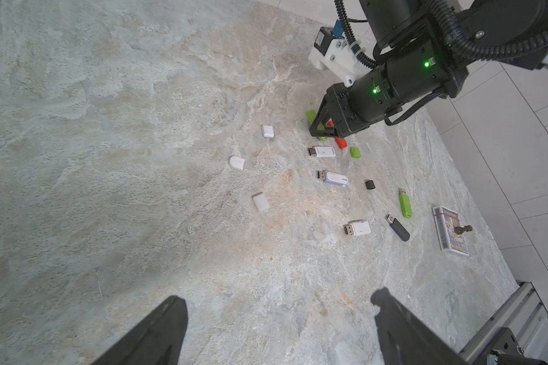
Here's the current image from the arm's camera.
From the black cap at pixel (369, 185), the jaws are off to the left as seen in the photo.
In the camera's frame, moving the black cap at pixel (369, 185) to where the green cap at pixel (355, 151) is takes 1in to the left, 2in up and 1in forward.
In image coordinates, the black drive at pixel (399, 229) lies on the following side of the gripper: right.
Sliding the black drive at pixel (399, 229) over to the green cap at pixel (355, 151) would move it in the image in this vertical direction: up.
